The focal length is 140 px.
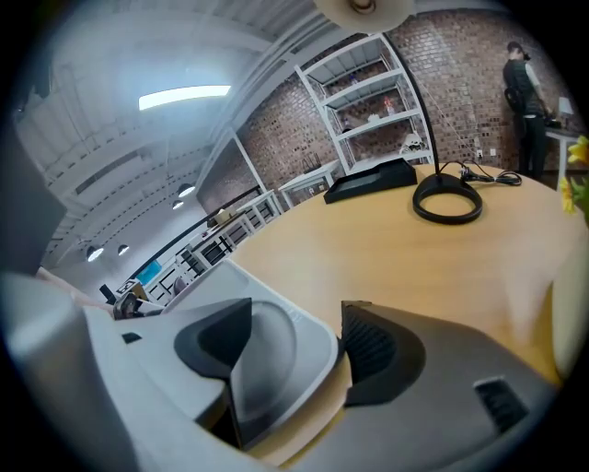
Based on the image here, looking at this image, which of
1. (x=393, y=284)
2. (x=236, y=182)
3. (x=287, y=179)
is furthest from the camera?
(x=236, y=182)

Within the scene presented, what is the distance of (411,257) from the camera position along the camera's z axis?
15.8 centimetres

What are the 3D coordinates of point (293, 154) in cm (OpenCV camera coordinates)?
(-3.1, -145.2, 241.0)

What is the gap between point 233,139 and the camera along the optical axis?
2914 mm

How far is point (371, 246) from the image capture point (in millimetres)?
217

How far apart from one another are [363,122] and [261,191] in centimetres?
259.7

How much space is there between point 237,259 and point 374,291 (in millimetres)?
416

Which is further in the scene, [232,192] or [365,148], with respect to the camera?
[232,192]

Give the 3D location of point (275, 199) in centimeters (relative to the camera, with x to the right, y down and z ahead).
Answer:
(-34.8, -58.7, 247.3)

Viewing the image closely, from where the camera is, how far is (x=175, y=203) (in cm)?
447.4

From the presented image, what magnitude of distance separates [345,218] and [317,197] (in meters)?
0.293

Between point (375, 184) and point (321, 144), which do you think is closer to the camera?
point (375, 184)

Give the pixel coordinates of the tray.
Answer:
(275, 360)

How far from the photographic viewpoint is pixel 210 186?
496.4 cm

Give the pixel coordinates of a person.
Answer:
[526, 87]

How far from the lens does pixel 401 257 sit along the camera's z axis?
0.549 feet

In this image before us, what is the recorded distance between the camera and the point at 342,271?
0.673ft

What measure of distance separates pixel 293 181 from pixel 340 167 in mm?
763

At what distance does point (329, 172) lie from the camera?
4.882 feet
